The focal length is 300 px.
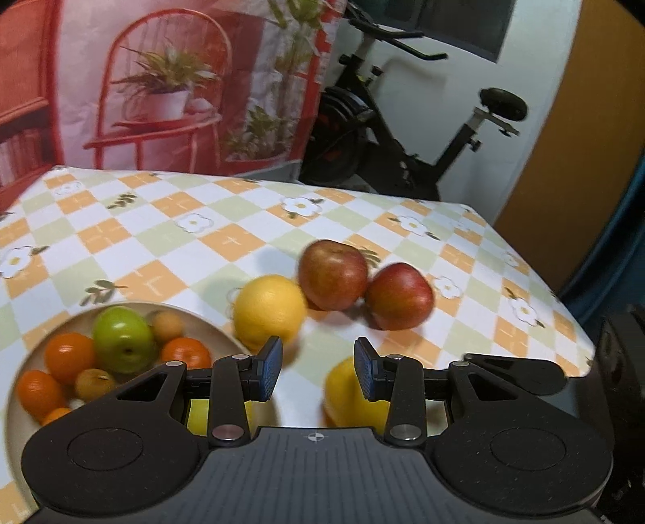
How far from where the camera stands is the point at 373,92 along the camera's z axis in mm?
1361

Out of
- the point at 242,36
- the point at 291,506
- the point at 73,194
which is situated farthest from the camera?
the point at 242,36

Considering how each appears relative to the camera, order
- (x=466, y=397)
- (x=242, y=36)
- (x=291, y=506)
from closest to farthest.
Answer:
1. (x=291, y=506)
2. (x=466, y=397)
3. (x=242, y=36)

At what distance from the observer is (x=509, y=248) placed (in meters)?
0.51

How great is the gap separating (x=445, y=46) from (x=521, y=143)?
0.58 meters

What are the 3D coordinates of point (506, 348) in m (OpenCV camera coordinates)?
(0.220, 0.089, 0.294)

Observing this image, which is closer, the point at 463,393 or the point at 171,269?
the point at 463,393

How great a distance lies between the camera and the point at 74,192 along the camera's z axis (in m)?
0.33

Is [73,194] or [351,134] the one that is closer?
[73,194]

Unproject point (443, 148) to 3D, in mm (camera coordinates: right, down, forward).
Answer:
(605, -595, 1271)

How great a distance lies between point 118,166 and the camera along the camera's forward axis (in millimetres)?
661

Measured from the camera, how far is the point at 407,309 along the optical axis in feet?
0.82

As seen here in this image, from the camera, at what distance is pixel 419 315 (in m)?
0.25

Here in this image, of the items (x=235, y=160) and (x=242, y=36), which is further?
(x=235, y=160)

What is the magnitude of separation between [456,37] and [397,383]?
168.1 cm

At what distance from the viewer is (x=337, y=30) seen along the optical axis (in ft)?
3.17

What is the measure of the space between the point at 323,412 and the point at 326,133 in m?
1.33

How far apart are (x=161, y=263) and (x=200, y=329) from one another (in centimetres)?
11.3

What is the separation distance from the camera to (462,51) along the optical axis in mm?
1004

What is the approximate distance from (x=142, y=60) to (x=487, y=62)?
53.67 inches

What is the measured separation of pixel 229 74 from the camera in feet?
2.52

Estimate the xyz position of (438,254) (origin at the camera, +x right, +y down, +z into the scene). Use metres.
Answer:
(0.178, -0.027, 0.416)

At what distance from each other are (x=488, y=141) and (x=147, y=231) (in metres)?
1.41
